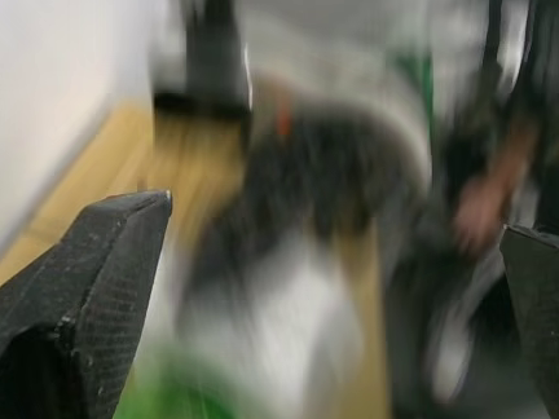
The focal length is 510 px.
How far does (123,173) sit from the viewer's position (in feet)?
1.604

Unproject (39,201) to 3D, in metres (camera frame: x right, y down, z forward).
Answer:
(-0.204, -0.007, 0.438)

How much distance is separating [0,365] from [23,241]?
0.393 metres

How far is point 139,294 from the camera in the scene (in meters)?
0.084

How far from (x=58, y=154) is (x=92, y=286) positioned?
1.452 feet

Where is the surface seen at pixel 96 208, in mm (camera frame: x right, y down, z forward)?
(-28, 0, 80)

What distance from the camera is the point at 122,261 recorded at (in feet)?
0.247

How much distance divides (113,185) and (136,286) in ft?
1.358

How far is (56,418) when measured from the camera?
66mm

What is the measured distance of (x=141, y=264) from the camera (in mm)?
84

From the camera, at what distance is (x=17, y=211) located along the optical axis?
0.406m

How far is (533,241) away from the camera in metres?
0.093

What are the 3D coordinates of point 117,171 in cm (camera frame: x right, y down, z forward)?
(-15.5, -3.7, 48.9)

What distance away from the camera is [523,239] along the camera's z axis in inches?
3.78

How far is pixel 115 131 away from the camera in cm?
53.4
